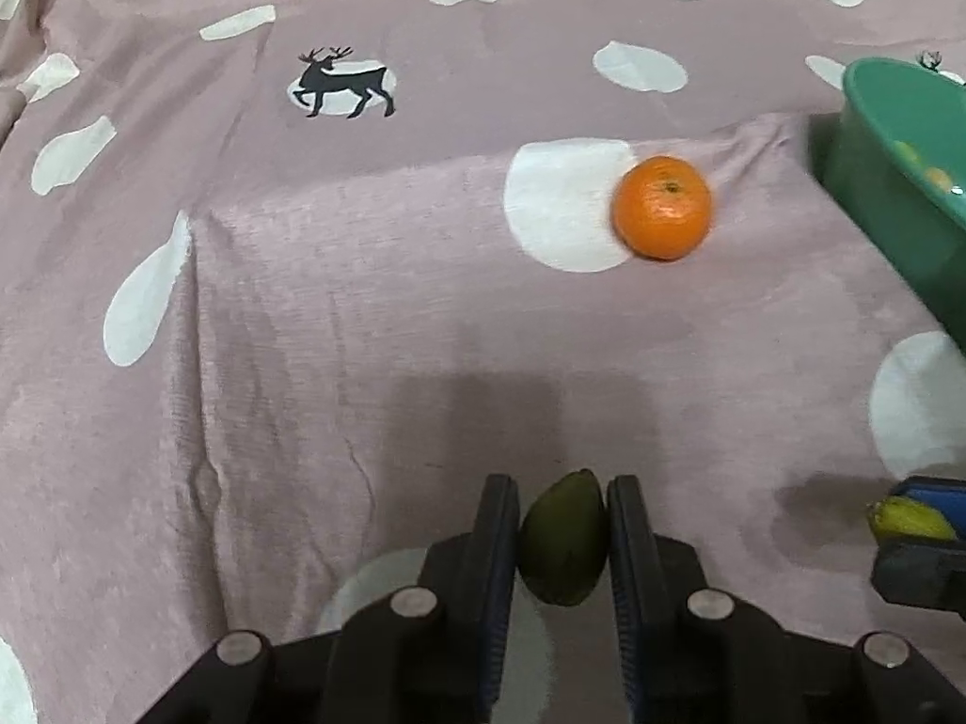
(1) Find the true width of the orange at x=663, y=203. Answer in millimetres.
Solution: It measures about 44 mm.
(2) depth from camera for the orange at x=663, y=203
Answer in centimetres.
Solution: 23.0 cm from the camera.
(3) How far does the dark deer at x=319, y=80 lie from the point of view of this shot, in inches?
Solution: The dark deer at x=319, y=80 sits about 12.3 in away.
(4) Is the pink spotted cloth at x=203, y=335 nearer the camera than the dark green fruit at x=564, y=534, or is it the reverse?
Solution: The dark green fruit is closer.
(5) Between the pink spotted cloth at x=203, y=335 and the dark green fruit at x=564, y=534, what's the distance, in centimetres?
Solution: They're about 14.5 cm apart.
